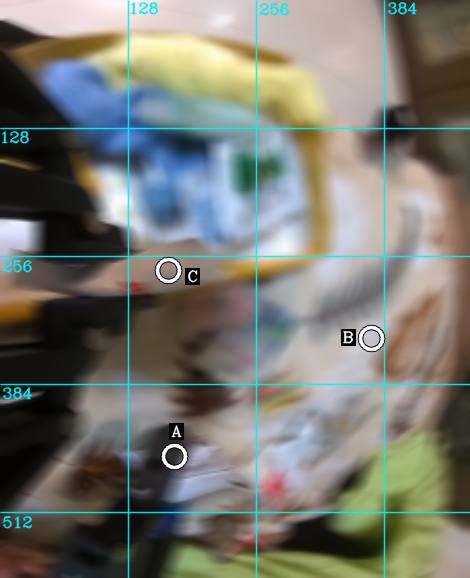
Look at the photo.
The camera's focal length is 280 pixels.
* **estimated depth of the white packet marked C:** 8cm
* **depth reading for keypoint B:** 31cm
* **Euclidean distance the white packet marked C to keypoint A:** 9cm
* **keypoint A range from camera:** 11cm
